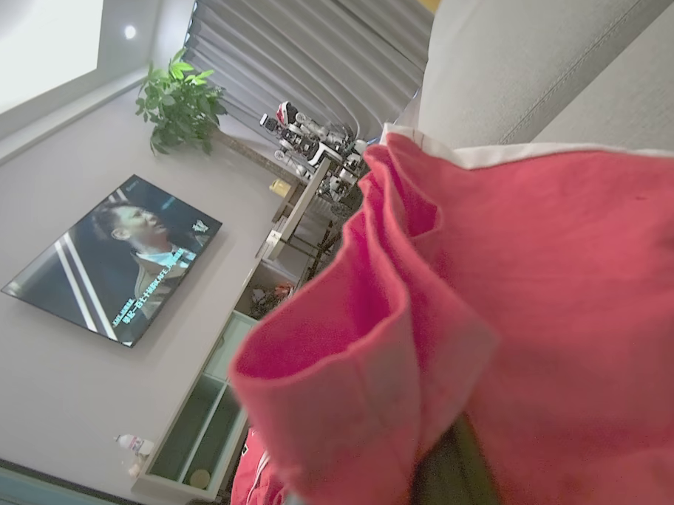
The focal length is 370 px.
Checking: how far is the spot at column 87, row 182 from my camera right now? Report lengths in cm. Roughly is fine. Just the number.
290
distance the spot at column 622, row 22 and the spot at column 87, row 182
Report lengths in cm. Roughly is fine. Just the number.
330
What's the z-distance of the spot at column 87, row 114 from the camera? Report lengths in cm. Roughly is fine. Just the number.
323
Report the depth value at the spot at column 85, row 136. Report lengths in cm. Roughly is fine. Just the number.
312
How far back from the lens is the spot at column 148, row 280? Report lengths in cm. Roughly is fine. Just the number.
262
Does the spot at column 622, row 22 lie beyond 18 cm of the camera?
yep
